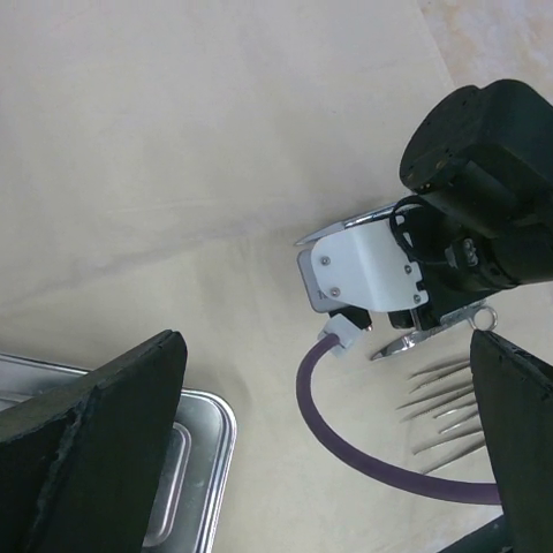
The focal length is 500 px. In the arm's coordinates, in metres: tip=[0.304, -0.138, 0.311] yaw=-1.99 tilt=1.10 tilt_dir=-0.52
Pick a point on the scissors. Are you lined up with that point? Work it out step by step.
Scissors: at (408, 342)
Going straight down, the gripper lands at: (255, 372)
Error right in the image ≈ 0.140 m
Error up in the image ≈ 0.029 m
Image right, in the arm's axes = (cos(yaw), sin(yaw)) = (cos(-1.99), sin(-1.99)) = (-0.407, -0.913)
Image up, in the arm's axes = (-sin(yaw), cos(yaw)) = (0.913, -0.407)
Move = error right × image right + error up × image up = 0.140 × (-0.407, -0.913) + 0.029 × (0.913, -0.407) = (-0.031, -0.140) m
Target = tip + move = (0.304, -0.138) + (-0.031, -0.140) = (0.273, -0.278) m
Distance to move = √((-0.031)² + (-0.140)²) = 0.143 m
Lined up (within 0.02 m)? 0.143 ≥ 0.02, so no
